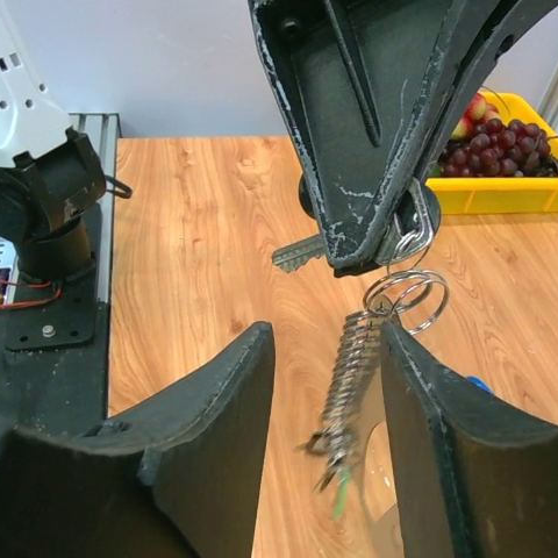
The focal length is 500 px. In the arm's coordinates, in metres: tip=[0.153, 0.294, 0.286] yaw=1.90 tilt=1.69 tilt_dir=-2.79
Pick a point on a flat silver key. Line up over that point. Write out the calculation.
Flat silver key: pixel (295, 251)
Going straight down, the gripper lands: below the picture
Error right in the picture: about -0.008 m
Error up in the picture: about 0.023 m
Picture right, in the arm's axes = (cos(yaw), sin(yaw)) = (cos(1.90), sin(1.90)) = (-0.323, 0.946)
Picture up, in the arm's axes = (-sin(yaw), cos(yaw)) = (-0.946, -0.323)
Move = error right * picture right + error up * picture up = -0.008 * (-0.323, 0.946) + 0.023 * (-0.946, -0.323) = (-0.019, -0.015) m
Target = tip + move = (0.153, 0.294) + (-0.019, -0.015) = (0.134, 0.279) m
Distance to move = sqrt((-0.019)^2 + (-0.015)^2) = 0.024 m
Lined up to begin with (within 0.02 m)? 0.024 >= 0.02, so no
